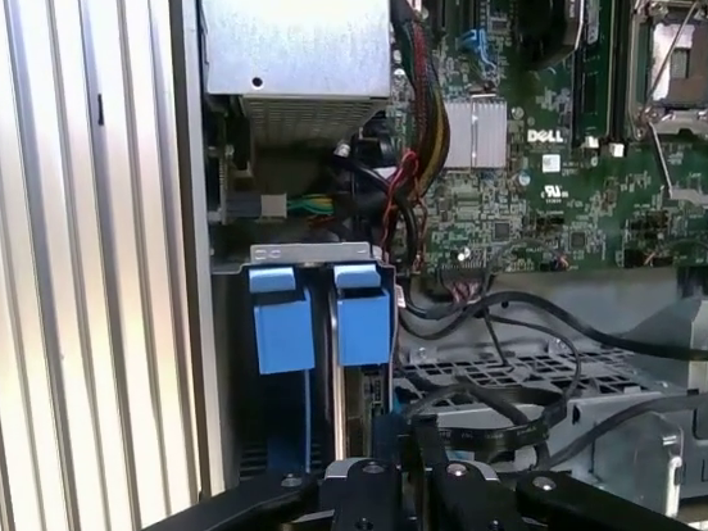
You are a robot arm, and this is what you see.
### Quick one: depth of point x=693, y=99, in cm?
Looks like 35.5 centimeters.

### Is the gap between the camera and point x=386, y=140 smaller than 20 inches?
Yes.

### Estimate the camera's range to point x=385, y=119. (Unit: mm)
Looks like 317 millimeters.

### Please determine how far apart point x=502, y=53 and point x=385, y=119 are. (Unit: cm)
It comes to 9.1 centimeters.

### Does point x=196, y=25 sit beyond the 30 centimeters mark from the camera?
No.

